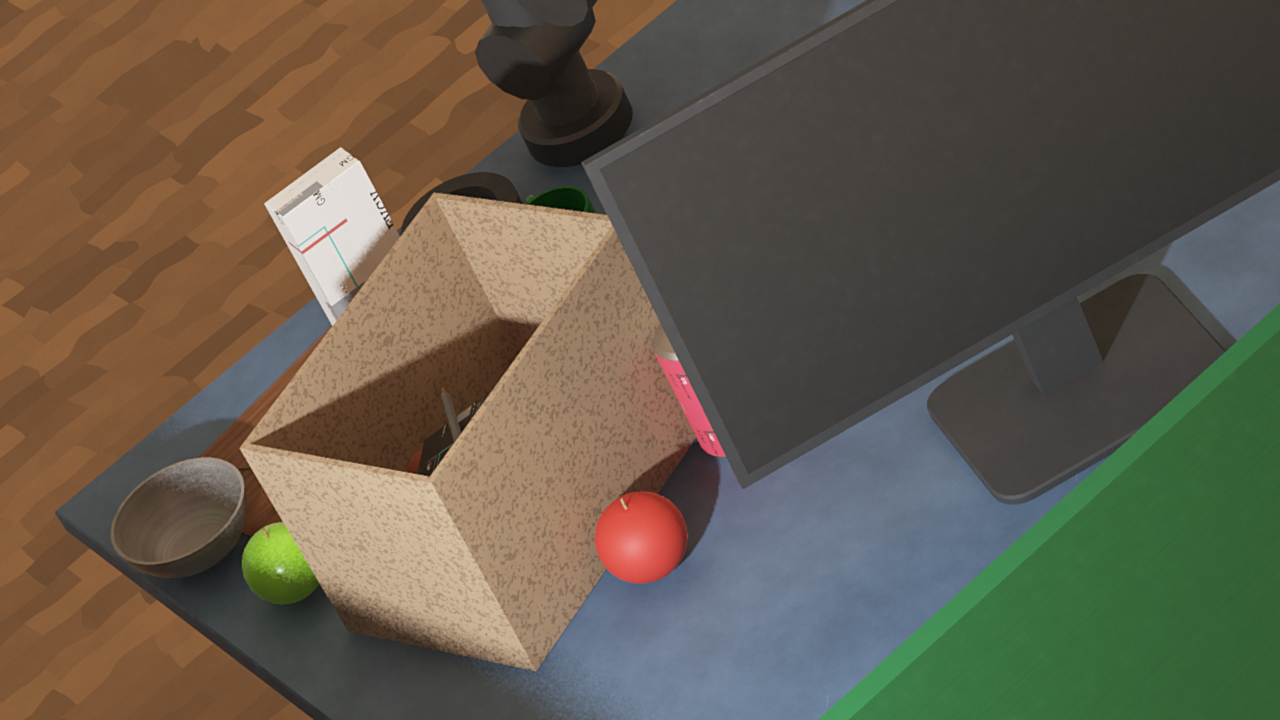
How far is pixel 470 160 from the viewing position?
5.466 meters

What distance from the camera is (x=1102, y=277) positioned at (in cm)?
338.2

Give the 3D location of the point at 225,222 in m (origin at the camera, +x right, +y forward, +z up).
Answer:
(-0.539, 5.562, 0.179)

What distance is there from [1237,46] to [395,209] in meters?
2.274

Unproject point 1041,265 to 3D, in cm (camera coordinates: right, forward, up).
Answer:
(31.5, 335.2, 7.4)

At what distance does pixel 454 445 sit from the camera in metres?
3.318

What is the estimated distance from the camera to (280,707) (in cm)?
483.7

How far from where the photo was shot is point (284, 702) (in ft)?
15.881

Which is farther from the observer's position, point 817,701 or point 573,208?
point 573,208

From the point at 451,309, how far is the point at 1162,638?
744 millimetres

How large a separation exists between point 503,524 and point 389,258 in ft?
0.917

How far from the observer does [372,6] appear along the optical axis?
5804 millimetres

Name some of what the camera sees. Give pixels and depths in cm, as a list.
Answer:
- bowl (182, 518): 372.1 cm
- monitor (950, 222): 329.7 cm

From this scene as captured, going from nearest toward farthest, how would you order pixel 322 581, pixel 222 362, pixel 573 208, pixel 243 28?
pixel 322 581 < pixel 573 208 < pixel 222 362 < pixel 243 28

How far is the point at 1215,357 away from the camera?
339.7 cm

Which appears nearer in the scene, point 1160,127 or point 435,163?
point 1160,127

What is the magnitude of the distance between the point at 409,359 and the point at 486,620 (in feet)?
0.870

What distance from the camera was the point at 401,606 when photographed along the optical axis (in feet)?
11.379
